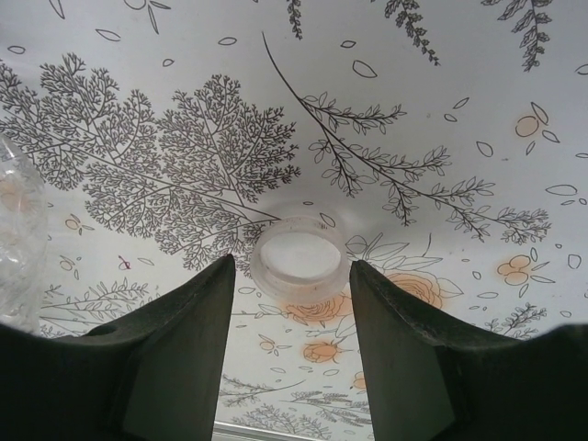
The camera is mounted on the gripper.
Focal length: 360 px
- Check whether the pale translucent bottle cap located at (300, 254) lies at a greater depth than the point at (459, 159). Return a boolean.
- True
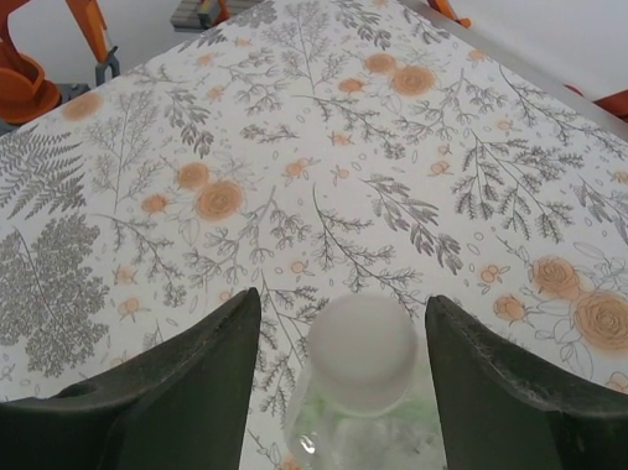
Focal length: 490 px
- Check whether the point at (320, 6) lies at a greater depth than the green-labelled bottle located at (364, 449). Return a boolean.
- True
